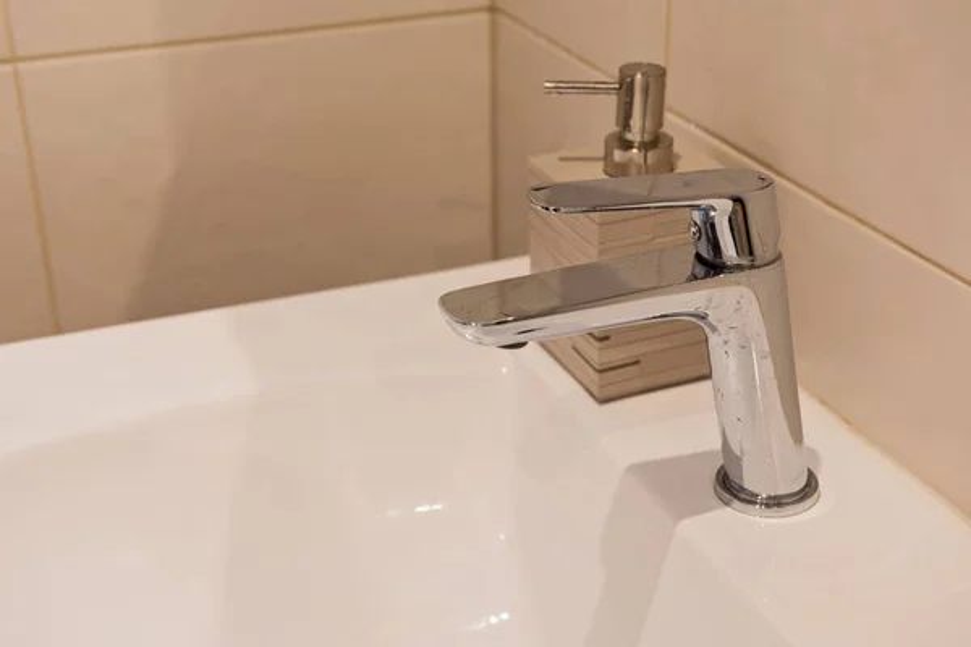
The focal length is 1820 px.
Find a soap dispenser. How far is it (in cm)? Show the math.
Pixel: (620, 238)
Endpoints: (620, 67), (623, 397)
Size in the image = sqrt((623 - 620)**2 + (397 - 67)**2) = 330 px
Actual size ~ 16.7 cm
Depth = focal length * actual size / size in the image = 1820 * 16.7 / 330 = 92.1 cm
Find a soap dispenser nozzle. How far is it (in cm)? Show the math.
Pixel: (631, 118)
Endpoints: (617, 73), (656, 172)
Size in the image = sqrt((656 - 617)**2 + (172 - 73)**2) = 106 px
Actual size ~ 5.3 cm
Depth = focal length * actual size / size in the image = 1820 * 5.3 / 106 = 91.0 cm
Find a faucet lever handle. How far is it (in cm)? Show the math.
Pixel: (708, 201)
Endpoints: (533, 188), (775, 224)
Size in the image = sqrt((775 - 533)**2 + (224 - 188)**2) = 245 px
Actual size ~ 10.8 cm
Depth = focal length * actual size / size in the image = 1820 * 10.8 / 245 = 80.2 cm
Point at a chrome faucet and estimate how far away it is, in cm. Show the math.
Pixel: (688, 293)
Endpoints: (533, 190), (818, 484)
Size in the image = sqrt((818 - 533)**2 + (484 - 190)**2) = 409 px
Actual size ~ 18.2 cm
Depth = focal length * actual size / size in the image = 1820 * 18.2 / 409 = 81.0 cm
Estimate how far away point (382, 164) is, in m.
1.207
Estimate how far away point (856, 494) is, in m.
0.854
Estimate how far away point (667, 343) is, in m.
0.926
